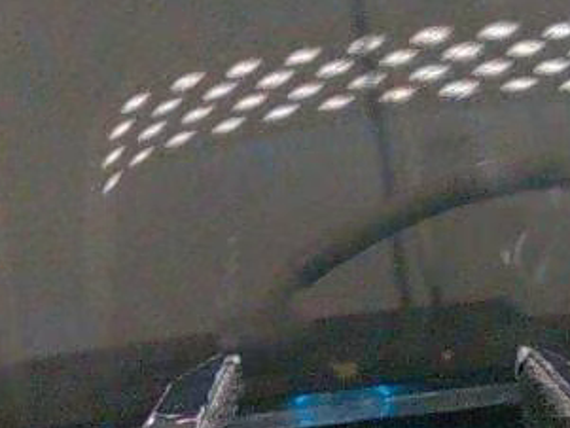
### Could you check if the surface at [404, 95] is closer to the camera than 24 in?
Yes.

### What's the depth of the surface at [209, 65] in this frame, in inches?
10.0

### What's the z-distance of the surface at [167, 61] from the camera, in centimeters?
25.2

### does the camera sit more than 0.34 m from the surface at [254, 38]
No.

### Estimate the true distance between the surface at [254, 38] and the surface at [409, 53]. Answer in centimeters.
5.2

